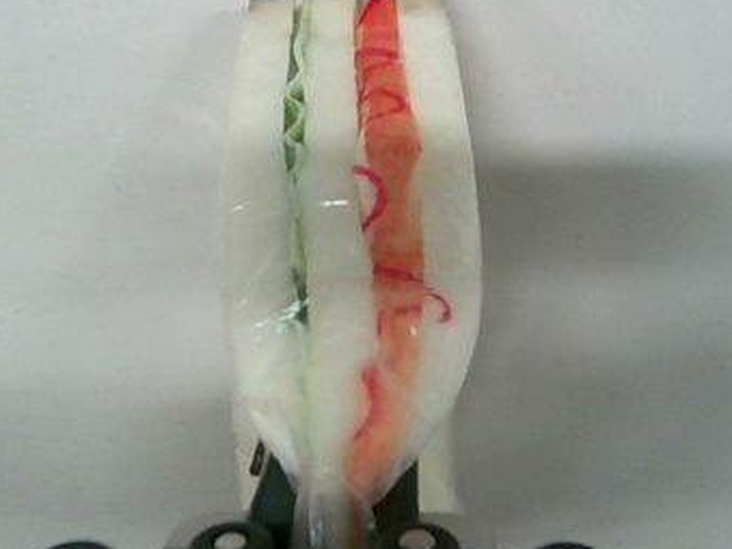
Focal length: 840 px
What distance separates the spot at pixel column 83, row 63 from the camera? 22.0 centimeters
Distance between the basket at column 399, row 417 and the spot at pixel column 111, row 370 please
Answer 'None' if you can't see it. None
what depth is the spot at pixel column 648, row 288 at 23.3 centimeters
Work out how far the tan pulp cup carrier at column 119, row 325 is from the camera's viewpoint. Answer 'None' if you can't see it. None
